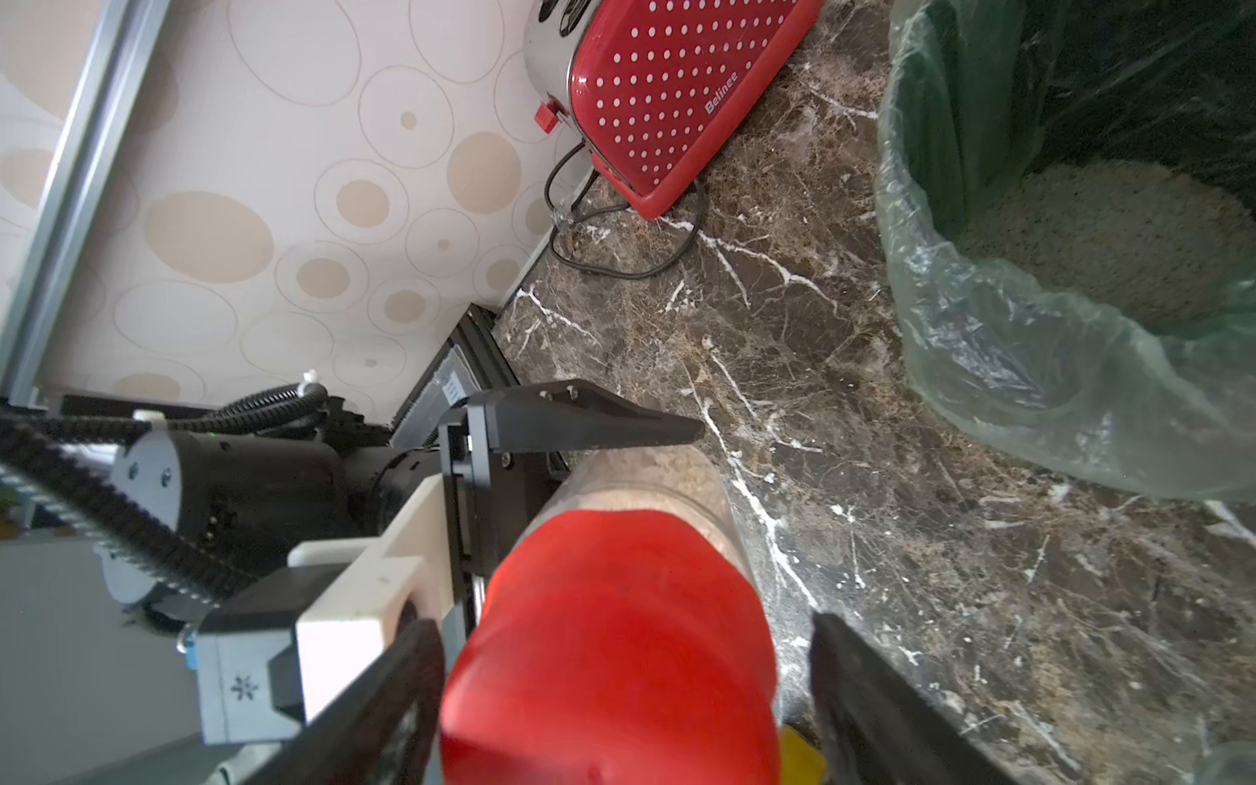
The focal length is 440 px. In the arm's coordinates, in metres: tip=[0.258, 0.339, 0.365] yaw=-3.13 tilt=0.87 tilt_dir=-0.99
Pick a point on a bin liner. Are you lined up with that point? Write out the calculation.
Bin liner: pixel (1022, 86)
Going straight down, the gripper lands at: (628, 640)
Gap right in the image ≈ 0.132 m
Gap up in the image ≈ 0.238 m
Image right, in the arm's axes = (cos(yaw), sin(yaw)) = (cos(-3.13), sin(-3.13)) = (-1.000, -0.012)
Image up, in the arm's axes = (-sin(yaw), cos(yaw)) = (0.012, -1.000)
Move = gap right × image right + gap up × image up = 0.132 × (-1.000, -0.012) + 0.238 × (0.012, -1.000) = (-0.129, -0.240) m
Goal = tip + move = (0.258, 0.339) + (-0.129, -0.240) = (0.129, 0.099) m
Distance to move = √((-0.129)² + (-0.240)²) = 0.272 m
Lined up (within 0.02 m)? 0.272 ≥ 0.02, so no
